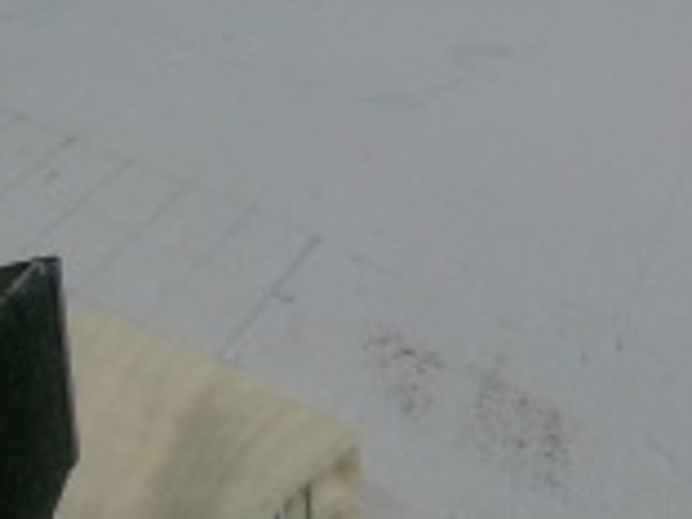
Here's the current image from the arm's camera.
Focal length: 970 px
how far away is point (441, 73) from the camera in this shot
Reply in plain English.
The distance from the camera to point (441, 73) is 30 centimetres.
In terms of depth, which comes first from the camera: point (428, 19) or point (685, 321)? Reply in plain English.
Of the two, point (428, 19) and point (685, 321), the one nearest the camera is point (685, 321).
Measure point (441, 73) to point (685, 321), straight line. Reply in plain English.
Point (685, 321) lies at a distance from point (441, 73) of about 12 centimetres.
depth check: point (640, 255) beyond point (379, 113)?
no
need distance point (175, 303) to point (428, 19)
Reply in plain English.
The distance of point (175, 303) from point (428, 19) is about 16 centimetres.
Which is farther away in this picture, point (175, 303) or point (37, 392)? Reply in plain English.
Looking at point (175, 303) and point (37, 392), the one further back is point (175, 303).
